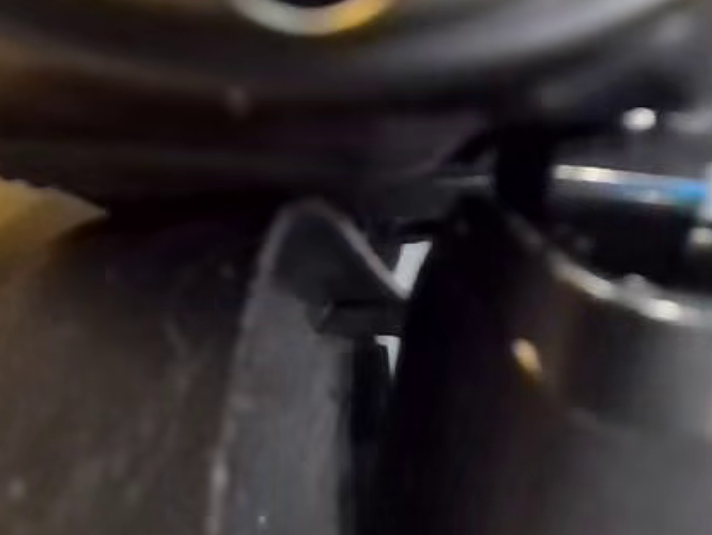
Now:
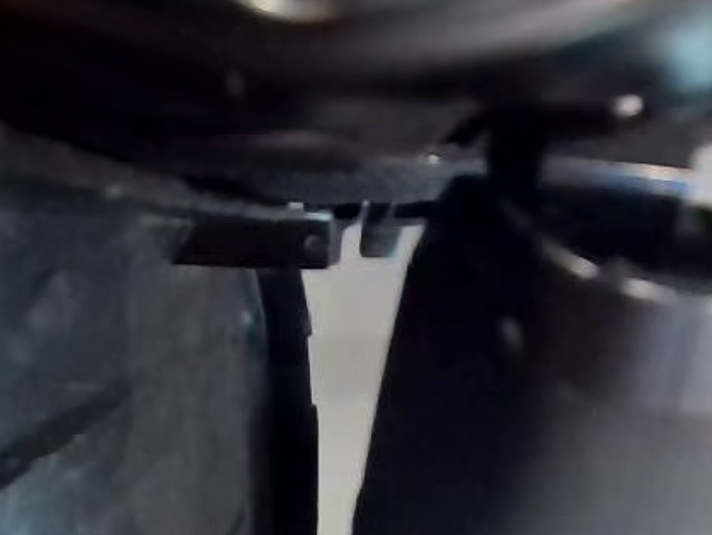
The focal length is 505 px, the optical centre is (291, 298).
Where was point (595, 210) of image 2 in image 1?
on the gripper
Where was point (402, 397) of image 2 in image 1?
on the gripper
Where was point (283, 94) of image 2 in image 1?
on the gripper
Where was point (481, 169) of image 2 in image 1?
on the gripper
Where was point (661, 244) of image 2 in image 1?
on the gripper
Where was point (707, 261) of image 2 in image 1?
on the gripper
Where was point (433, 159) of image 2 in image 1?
on the gripper
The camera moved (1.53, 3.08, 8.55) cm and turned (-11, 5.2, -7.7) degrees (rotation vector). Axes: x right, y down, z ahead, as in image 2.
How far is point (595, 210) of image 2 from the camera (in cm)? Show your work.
Match in image 1: it moves with the camera, so can't triangulate
Depth ~ 5.2 cm
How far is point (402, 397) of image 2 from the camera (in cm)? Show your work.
Match in image 1: it moves with the camera, so can't triangulate
Depth ~ 6.2 cm
